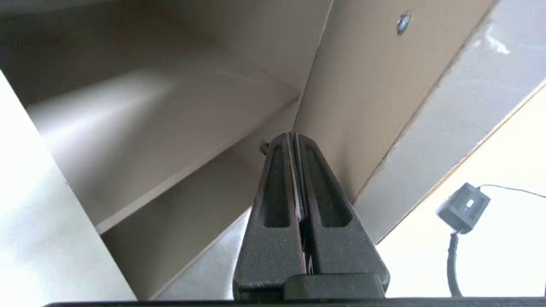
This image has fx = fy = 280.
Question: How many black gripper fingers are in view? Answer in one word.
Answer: Two

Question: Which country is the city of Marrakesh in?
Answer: Morocco

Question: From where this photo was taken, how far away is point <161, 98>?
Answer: about 42.5 centimeters

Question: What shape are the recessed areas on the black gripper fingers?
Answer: Long and tapered

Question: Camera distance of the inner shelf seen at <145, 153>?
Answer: about 34.8 centimeters

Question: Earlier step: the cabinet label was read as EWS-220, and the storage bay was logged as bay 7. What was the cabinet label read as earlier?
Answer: The cabinet label was read as EWS-220.

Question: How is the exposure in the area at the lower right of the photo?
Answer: Very bright and overexposed

